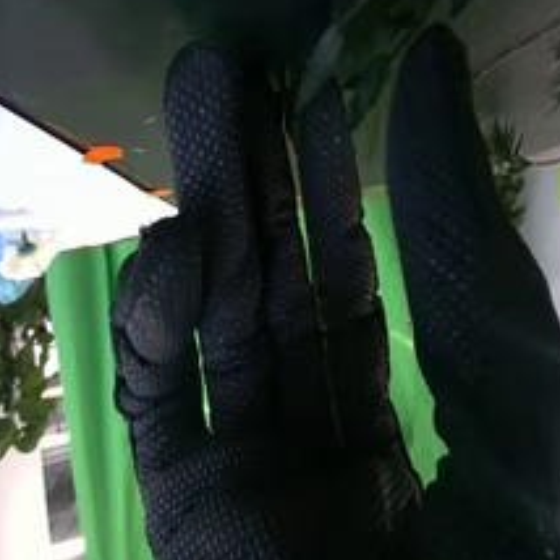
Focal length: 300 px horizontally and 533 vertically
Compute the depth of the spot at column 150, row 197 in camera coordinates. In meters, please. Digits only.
0.23
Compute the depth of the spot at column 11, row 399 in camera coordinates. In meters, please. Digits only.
2.67
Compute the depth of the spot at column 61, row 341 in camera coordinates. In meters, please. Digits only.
1.28
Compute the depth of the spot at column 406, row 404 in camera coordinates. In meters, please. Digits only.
1.40
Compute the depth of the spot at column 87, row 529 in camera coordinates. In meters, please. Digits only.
1.33
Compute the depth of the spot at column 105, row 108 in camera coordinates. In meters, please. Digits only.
0.11
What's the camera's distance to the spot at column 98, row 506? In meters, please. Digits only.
1.33
